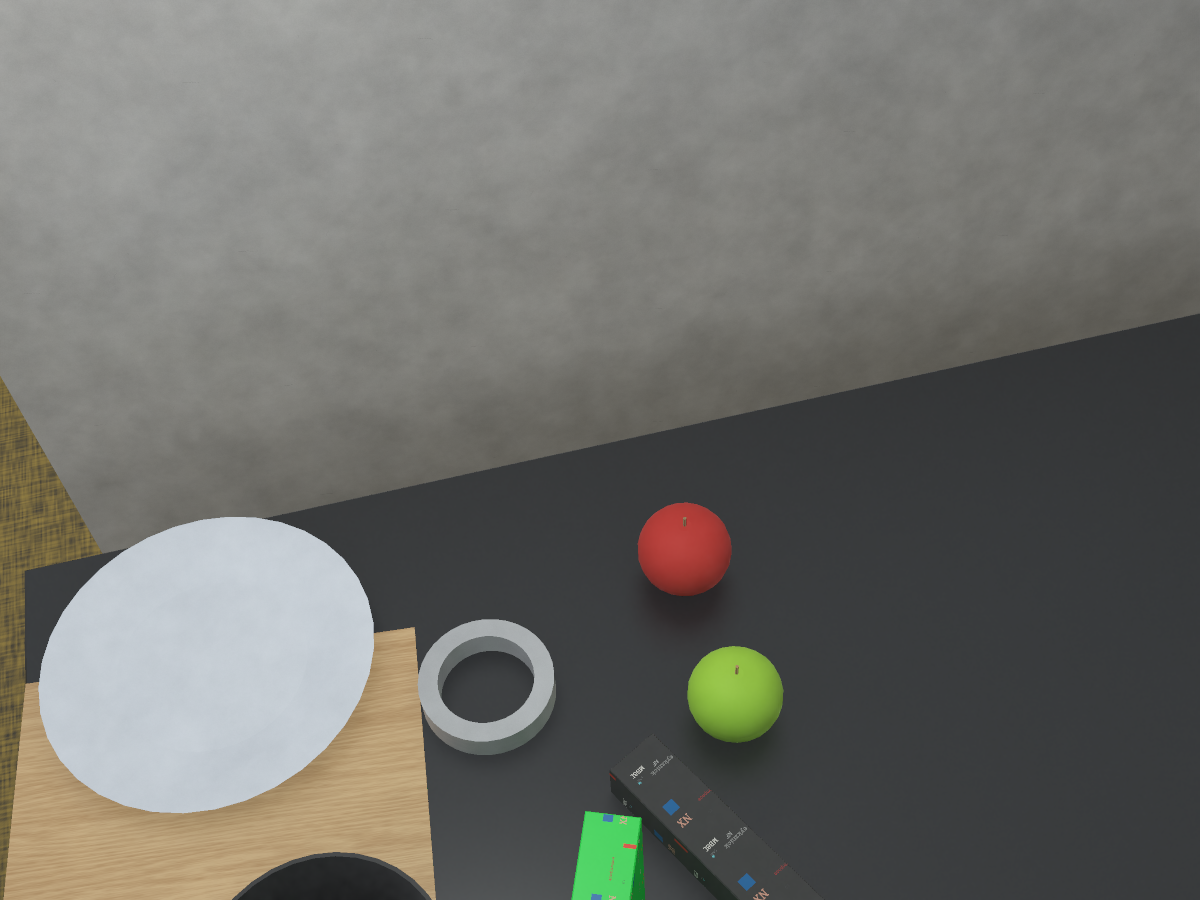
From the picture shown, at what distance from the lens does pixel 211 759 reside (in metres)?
1.13

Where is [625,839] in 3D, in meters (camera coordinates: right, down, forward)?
(0.016, 0.240, 0.905)

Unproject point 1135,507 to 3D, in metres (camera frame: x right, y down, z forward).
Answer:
(0.455, 0.049, 1.247)

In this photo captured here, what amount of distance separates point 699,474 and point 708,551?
135 millimetres

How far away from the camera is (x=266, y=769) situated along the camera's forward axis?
1118 millimetres

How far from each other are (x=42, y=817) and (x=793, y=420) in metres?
0.70

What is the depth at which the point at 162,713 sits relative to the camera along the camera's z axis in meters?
1.16

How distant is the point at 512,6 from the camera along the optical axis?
116.8cm

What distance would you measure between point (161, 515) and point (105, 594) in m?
0.35

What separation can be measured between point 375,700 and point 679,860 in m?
0.27

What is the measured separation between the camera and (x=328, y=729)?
1.13 m

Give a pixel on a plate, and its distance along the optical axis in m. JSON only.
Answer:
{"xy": [206, 664], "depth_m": 1.187}

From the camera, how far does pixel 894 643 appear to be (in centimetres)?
117.8

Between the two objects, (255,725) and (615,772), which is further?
(255,725)

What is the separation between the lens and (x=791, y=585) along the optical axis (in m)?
1.22

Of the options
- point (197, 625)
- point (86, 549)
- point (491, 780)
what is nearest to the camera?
point (491, 780)

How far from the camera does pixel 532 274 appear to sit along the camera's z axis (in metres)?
1.41

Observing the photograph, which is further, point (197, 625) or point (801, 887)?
point (197, 625)
